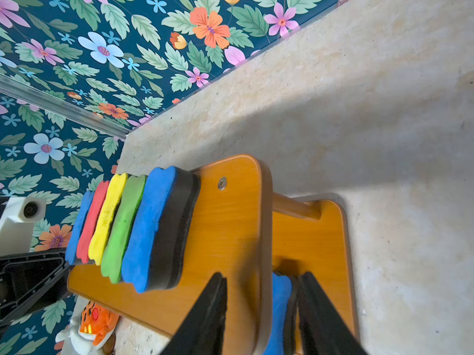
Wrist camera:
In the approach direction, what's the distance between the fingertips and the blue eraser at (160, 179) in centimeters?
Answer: About 6.6 cm.
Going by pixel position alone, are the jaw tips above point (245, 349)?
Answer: Yes.
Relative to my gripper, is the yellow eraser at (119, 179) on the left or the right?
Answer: Left.
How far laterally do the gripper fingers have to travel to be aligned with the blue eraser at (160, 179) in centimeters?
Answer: 6.9 cm to the left.
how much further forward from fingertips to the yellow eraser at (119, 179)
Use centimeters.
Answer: About 9.8 cm.
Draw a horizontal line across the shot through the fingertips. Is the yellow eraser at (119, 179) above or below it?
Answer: Above.
